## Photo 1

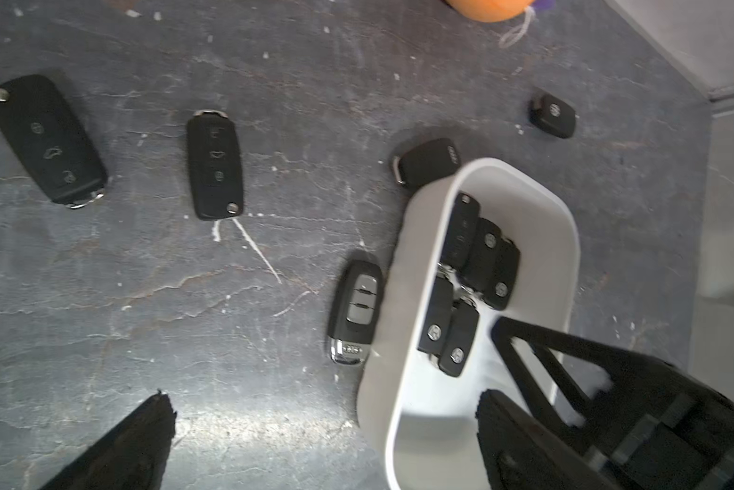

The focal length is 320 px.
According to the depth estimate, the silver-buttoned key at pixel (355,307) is 253 mm from the camera.
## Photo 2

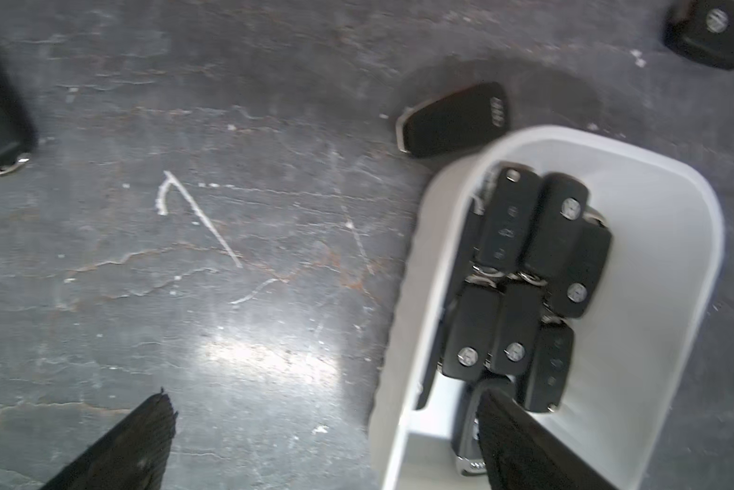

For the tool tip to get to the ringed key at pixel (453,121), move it 77 mm right, 59 mm up and 136 mm forward.
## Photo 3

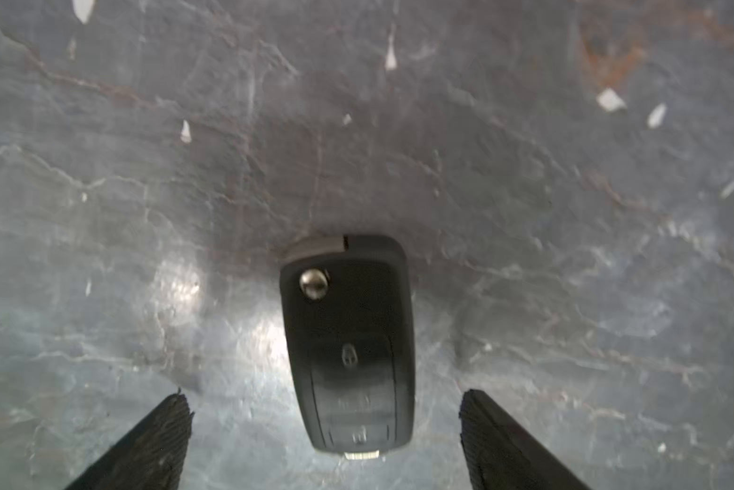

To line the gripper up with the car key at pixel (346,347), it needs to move 5 mm right.
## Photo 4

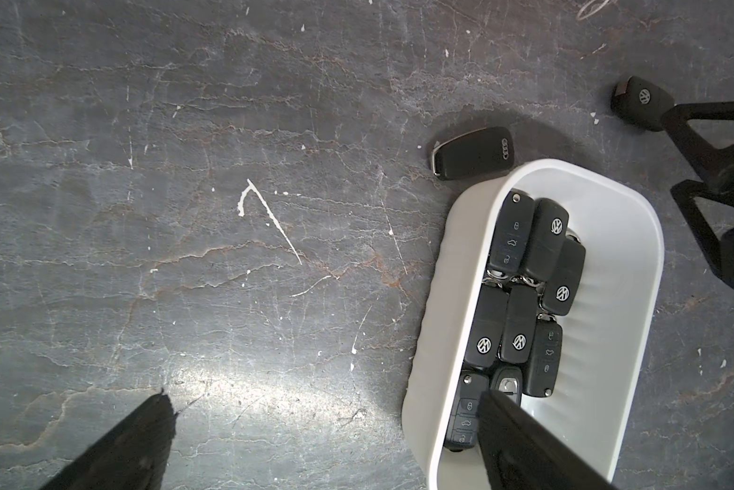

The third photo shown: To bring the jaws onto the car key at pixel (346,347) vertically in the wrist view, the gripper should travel 29 mm up.
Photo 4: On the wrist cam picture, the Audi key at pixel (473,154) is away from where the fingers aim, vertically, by 29 mm up.
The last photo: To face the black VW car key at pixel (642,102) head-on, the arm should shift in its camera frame up.
